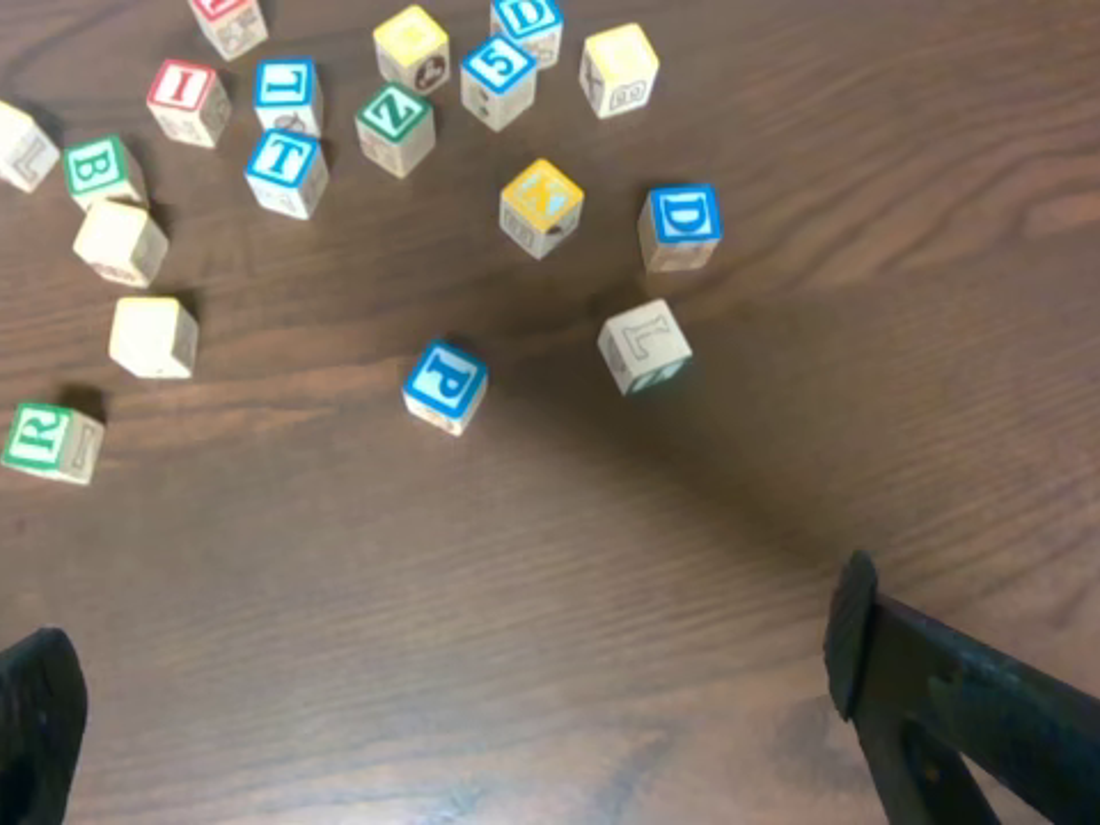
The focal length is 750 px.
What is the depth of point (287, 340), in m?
0.38
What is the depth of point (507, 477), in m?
0.35
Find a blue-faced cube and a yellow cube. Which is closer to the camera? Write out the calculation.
Blue-faced cube: at (445, 386), depth: about 33.6 cm
Yellow cube: at (619, 58), depth: about 38.6 cm
Comparison: 33.6 < 38.6
Closer: blue-faced cube
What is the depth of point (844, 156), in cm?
39.9
